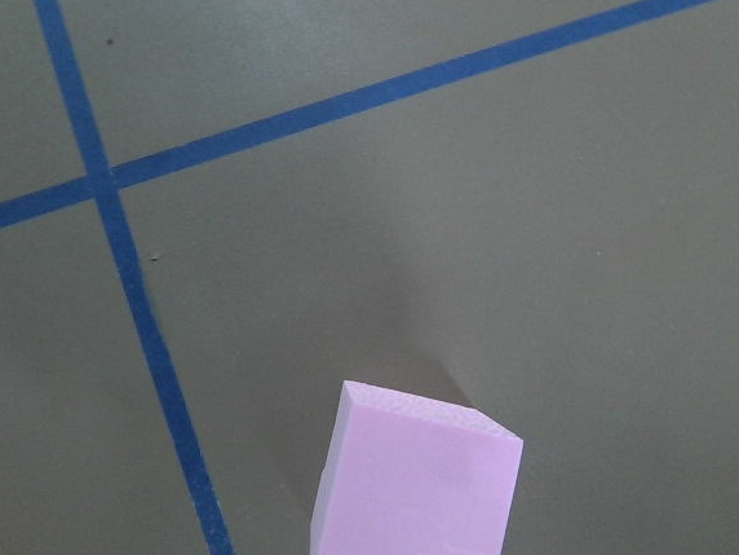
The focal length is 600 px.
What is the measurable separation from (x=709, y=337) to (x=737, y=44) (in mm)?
138

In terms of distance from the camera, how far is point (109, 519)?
0.248 m

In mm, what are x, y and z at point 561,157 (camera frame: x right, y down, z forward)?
(87, -55, 272)

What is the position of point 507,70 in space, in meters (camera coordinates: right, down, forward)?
(0.062, -0.094, 0.271)

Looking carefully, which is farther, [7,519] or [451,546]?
[7,519]

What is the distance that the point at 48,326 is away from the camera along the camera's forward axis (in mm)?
249

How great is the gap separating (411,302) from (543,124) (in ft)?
0.330

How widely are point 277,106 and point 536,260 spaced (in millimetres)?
134

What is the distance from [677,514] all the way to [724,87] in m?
0.198

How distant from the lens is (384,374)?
0.857 ft

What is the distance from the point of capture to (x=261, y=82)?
0.854 ft

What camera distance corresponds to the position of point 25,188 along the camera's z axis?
25.0cm

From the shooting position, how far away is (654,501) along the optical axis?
0.889 ft

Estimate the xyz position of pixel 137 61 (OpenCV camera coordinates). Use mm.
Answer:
(-101, -94, 256)

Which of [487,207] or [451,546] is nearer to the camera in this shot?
[451,546]

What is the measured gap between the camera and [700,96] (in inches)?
11.00

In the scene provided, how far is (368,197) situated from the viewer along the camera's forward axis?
26.3 cm

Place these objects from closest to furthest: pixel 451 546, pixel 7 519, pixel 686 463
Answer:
pixel 451 546, pixel 7 519, pixel 686 463

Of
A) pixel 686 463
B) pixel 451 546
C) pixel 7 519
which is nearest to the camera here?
pixel 451 546

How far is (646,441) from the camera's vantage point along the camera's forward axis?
27.2 cm

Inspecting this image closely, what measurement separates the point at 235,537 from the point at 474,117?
211mm

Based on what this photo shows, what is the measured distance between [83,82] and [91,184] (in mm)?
44

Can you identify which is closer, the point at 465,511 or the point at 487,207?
the point at 465,511
